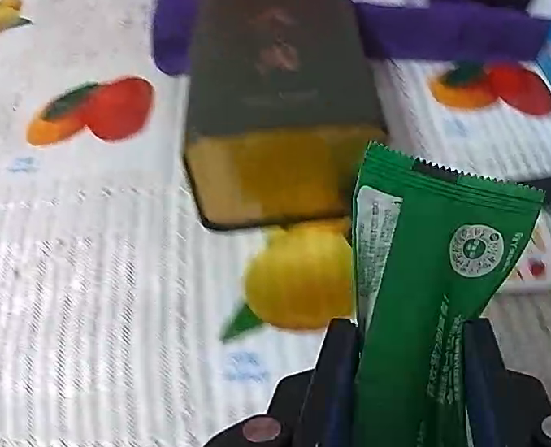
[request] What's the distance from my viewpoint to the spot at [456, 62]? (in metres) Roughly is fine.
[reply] It's 0.29 m away.
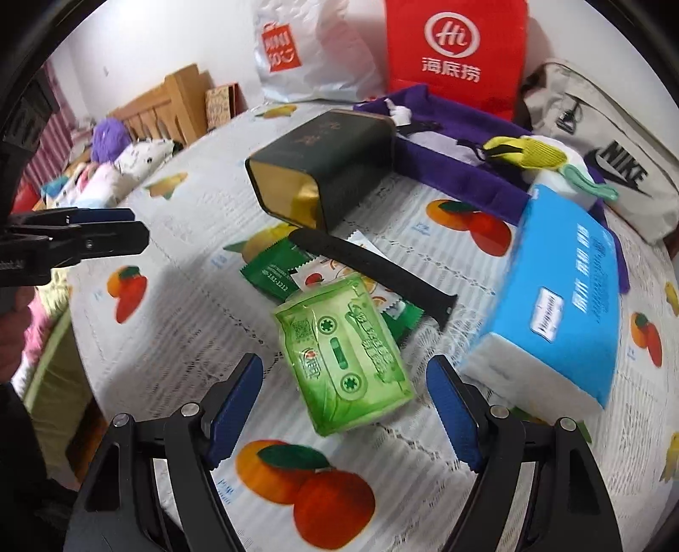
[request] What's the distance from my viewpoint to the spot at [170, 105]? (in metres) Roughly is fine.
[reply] It's 0.66 m away.
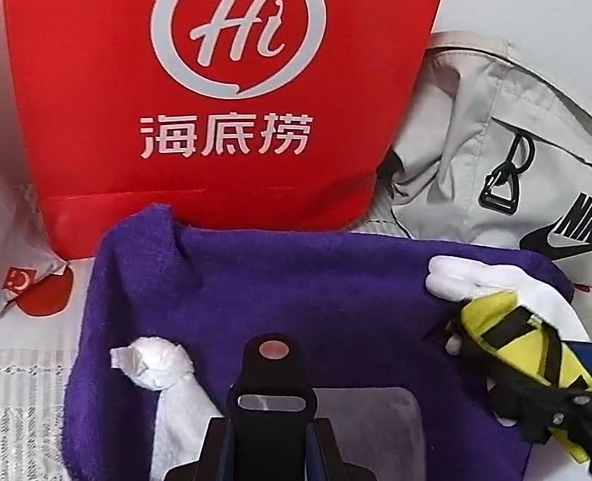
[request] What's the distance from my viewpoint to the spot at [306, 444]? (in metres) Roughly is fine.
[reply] It's 0.11 m away.
